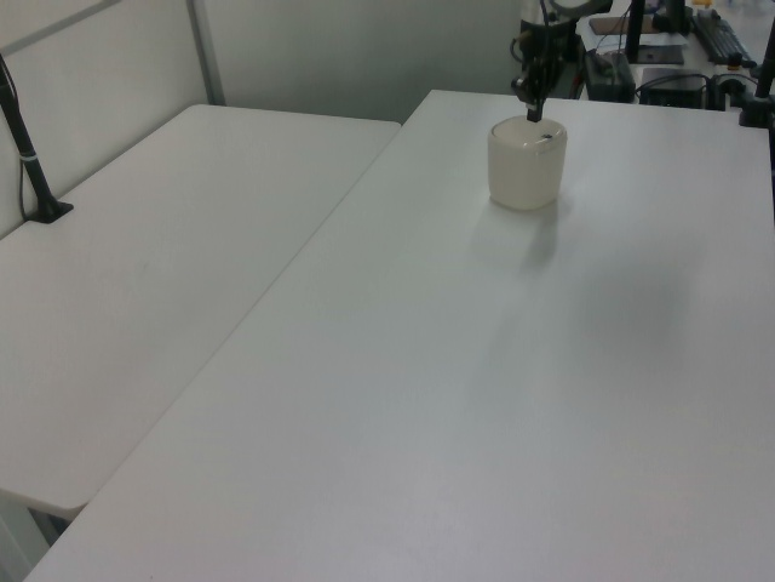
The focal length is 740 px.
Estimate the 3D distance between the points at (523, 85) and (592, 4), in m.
0.217
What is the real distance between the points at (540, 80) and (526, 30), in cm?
8.8
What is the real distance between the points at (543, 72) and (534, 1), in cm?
12.1
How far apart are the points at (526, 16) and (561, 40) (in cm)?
7.0
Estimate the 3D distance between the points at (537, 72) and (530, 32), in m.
0.066
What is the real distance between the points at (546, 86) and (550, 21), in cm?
13.3
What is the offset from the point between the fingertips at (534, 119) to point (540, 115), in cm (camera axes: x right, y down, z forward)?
0.8, -0.4, -1.1
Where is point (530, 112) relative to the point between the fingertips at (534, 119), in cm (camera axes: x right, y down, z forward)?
-1.1, -0.7, -2.2
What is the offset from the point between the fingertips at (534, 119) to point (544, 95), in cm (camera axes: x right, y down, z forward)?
0.9, -3.2, -3.7
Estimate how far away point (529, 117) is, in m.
1.265
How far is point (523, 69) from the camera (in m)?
1.190
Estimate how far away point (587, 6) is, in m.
0.983
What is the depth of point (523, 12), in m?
1.133
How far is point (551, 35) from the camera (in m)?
1.141
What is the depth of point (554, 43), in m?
1.149
